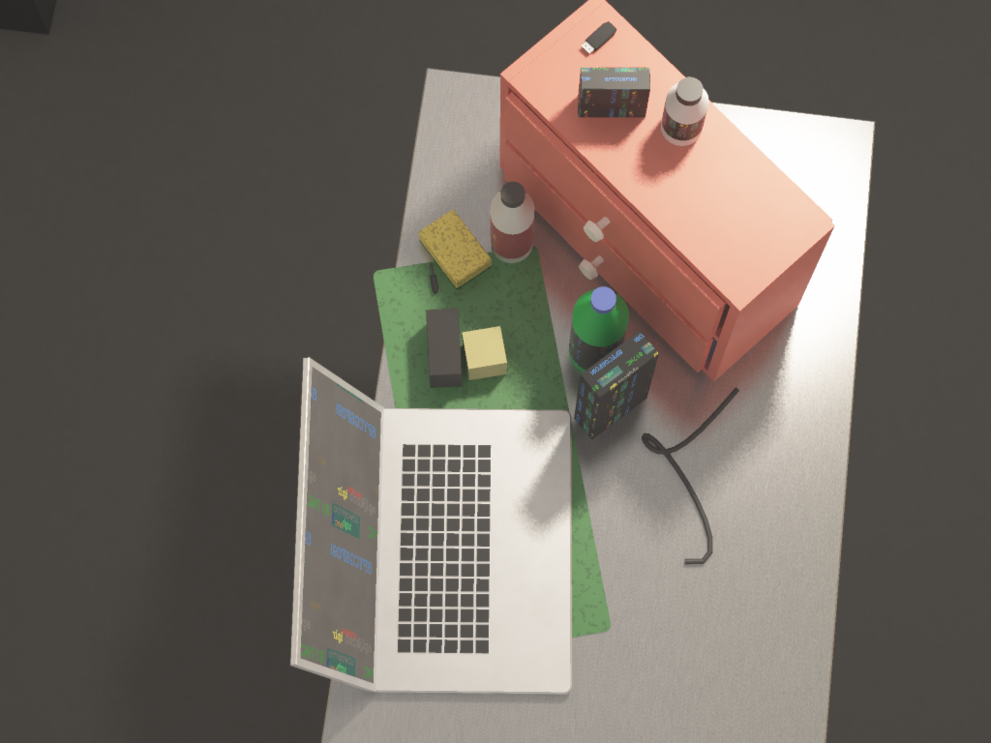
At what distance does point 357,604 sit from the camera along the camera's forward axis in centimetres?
231.7

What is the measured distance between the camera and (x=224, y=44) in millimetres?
3557

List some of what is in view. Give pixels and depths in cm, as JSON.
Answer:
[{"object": "bottle", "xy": [512, 223], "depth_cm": 240.2}, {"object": "plug", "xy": [599, 38], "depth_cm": 230.4}]

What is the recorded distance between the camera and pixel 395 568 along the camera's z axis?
2390mm

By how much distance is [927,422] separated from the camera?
131.55 inches

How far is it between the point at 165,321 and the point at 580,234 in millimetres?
1173

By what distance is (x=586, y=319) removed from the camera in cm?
233.2

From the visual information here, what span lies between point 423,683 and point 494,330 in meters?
0.450

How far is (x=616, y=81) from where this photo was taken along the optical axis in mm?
2213

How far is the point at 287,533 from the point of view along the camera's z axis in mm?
3282

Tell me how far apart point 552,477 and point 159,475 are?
1.099 metres

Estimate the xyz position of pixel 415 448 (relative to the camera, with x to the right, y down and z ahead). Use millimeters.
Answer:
(-101, 97, 2436)

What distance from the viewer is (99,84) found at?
139.05 inches

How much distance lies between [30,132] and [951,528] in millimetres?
1778

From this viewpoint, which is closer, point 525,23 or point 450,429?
point 450,429

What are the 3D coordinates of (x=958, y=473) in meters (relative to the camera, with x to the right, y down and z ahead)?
(0.794, 0.175, 3.314)

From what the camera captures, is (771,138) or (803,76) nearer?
(771,138)

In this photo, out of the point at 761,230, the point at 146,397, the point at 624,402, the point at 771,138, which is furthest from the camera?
the point at 146,397
